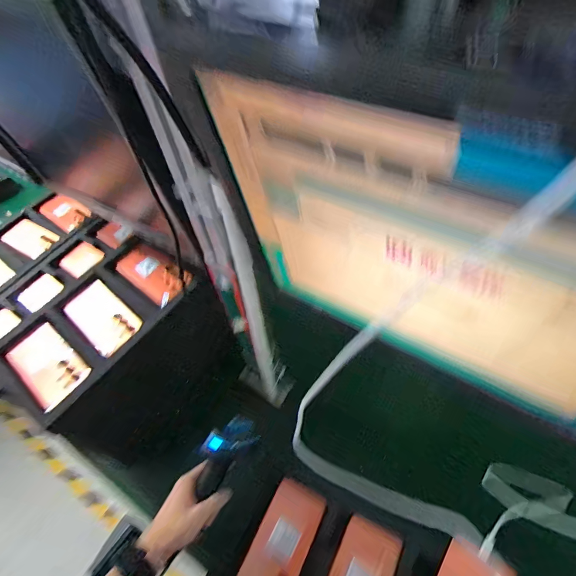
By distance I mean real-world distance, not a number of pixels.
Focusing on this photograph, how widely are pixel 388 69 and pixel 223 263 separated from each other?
0.970 ft

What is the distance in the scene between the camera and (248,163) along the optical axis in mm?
249

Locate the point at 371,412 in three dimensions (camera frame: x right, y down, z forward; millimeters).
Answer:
(132, 197, 551)

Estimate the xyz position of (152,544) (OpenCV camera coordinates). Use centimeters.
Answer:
(-17.2, 32.6, 44.2)

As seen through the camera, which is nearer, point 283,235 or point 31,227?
point 283,235

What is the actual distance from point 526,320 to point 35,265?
1042 millimetres

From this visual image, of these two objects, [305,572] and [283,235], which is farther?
[305,572]

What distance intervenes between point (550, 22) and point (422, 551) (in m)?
0.592

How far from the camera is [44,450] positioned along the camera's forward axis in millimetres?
1499

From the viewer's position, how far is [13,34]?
588 mm

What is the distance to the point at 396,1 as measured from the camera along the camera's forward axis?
0.708 ft

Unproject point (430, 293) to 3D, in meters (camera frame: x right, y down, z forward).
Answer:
(0.117, 0.005, 0.285)

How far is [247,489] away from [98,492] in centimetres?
122.4

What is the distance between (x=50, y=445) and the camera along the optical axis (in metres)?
1.500

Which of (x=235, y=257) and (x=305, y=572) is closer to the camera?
(x=235, y=257)

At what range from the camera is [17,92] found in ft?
2.093

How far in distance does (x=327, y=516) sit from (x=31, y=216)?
3.680 feet

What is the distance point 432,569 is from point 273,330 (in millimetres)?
414

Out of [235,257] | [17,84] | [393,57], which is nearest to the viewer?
[393,57]

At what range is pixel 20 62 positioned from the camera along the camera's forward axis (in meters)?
0.616

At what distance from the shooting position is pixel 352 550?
1.654 feet

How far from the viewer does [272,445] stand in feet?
2.073

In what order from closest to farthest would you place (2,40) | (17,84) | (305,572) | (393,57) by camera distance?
1. (393,57)
2. (305,572)
3. (2,40)
4. (17,84)
